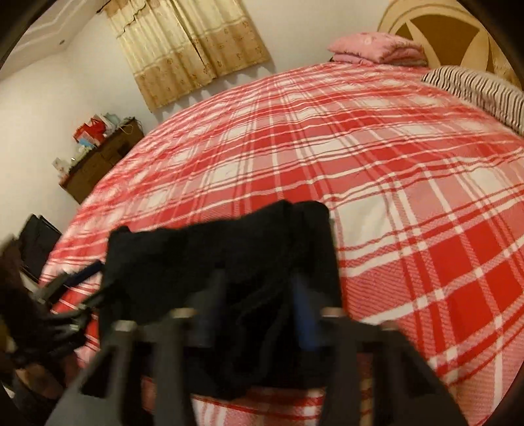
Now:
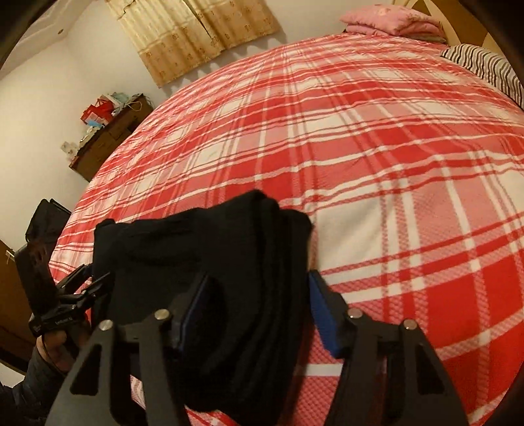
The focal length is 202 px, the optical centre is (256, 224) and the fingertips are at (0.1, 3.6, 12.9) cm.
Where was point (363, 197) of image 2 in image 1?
[370, 195]
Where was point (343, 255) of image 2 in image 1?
[363, 234]
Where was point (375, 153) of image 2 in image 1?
[372, 166]
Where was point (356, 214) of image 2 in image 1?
[367, 205]
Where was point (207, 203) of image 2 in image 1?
[234, 212]
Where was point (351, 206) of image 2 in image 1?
[362, 201]
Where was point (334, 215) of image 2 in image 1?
[351, 208]
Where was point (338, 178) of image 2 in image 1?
[347, 185]
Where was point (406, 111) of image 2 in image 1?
[393, 134]
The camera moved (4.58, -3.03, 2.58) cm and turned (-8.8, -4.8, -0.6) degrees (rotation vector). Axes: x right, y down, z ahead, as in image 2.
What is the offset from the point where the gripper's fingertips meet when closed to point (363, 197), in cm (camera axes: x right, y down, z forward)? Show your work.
Match in image 1: (370, 195)
Lens distortion: too large to triangulate
Depth by eye ~ 12.4 cm
Right of the camera ~ 7.4 cm
Down from the camera ~ -1.9 cm
Offset = (right, down, depth) - fingertips = (7.4, -1.9, 12.4) - (0.1, 3.6, 12.9) = (7.3, -5.5, -0.5) cm
Between the fingers? no
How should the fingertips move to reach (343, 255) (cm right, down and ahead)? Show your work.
Match in image 1: (363, 234)
Lens distortion: noticeable, but triangulation still works here
Without the rotation = (363, 234) rotated by (8.8, 4.8, 0.6) degrees = (386, 204)
Parallax in y = 204 - 255 = -51 px
Pixels from centre = 204 - 224 = -20 px
Depth = (focal length * move down - pixels from centre * move ahead) / parallax = (202 * (-3.03) - (-20) * 2.58) / (-51) = (-612.06 - (-51.6)) / (-51) = -560.46 / (-51) = 11.0 cm
Right of the camera ~ 5.1 cm
Down from the camera ~ 1.8 cm
Offset = (right, down, depth) - fingertips = (5.1, 1.8, 11.0) - (0.1, 3.6, 12.9) = (5.0, -1.8, -1.9) cm
Between the fingers? no
